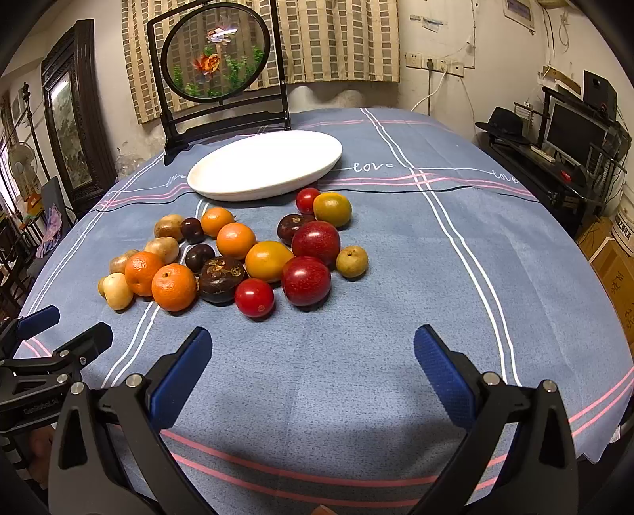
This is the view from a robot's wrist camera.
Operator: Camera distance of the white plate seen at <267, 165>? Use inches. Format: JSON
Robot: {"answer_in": 15.4}
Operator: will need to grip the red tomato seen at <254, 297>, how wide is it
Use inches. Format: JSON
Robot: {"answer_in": 1.2}
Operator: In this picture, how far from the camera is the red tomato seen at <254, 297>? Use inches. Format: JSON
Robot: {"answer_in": 6.8}
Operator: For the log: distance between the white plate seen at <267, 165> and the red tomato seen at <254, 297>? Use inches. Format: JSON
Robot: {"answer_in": 11.5}
